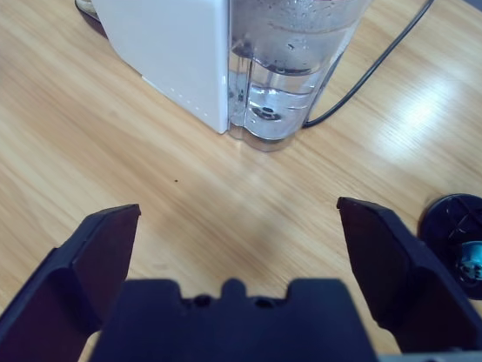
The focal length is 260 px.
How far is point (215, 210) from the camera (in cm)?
27.0
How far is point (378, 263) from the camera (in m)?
0.088
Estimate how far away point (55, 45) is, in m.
0.322
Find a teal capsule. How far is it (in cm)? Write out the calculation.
Location: (472, 253)
Endpoints: (479, 241), (479, 280)
Span in the image = 280 - 241 = 39 px
Actual span ≈ 3.5 cm
Depth = focal length * actual span / span in the image = 260 * 3.5 / 39 = 23.3 cm
